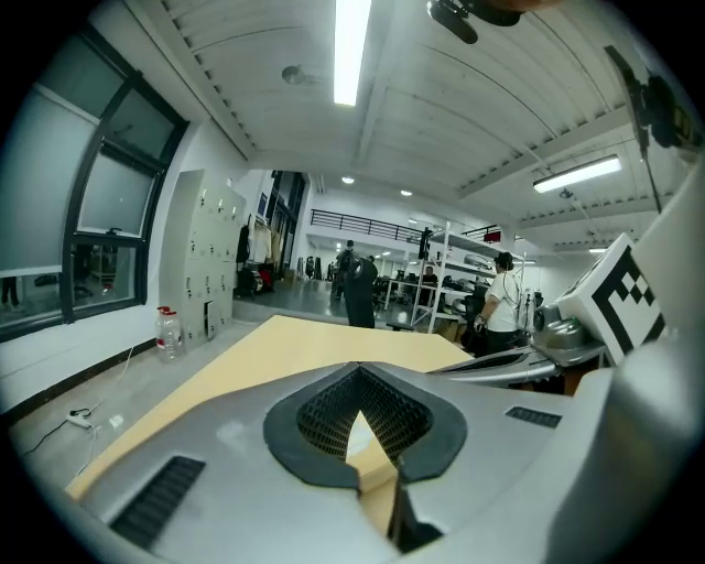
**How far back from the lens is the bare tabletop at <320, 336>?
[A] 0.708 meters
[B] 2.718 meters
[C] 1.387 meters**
A

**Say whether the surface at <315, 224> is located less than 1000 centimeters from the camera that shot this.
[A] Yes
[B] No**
A

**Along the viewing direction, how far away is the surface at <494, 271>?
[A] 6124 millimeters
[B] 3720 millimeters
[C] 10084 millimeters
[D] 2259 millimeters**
D

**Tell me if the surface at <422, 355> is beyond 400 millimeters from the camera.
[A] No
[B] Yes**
B

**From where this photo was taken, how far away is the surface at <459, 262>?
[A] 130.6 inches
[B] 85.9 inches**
B

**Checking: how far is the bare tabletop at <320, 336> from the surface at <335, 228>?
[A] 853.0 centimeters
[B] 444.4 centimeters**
B

